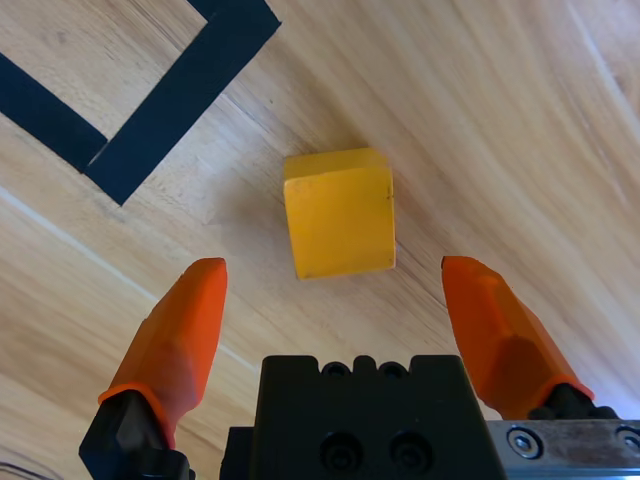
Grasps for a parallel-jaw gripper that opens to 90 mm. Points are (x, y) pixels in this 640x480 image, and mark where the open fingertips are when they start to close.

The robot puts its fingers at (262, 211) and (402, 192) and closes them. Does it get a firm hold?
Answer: Yes

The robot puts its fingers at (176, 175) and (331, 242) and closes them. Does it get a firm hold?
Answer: No

